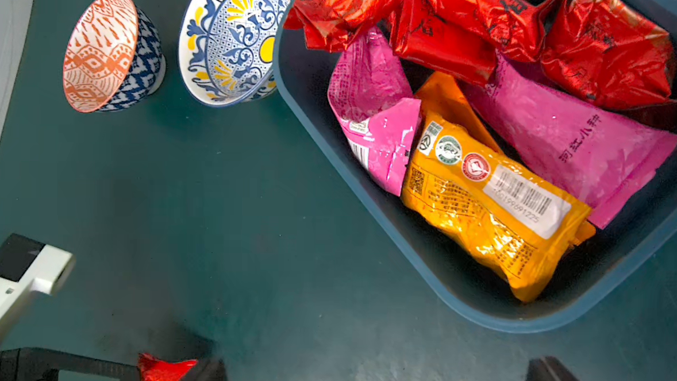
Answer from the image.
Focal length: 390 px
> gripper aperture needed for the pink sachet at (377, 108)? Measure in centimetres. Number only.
4
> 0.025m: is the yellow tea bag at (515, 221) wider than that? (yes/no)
yes
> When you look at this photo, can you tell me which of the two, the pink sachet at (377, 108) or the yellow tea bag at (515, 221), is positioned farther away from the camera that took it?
pink sachet
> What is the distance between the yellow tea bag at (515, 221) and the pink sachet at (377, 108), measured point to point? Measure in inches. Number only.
4
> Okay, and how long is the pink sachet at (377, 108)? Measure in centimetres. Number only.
9
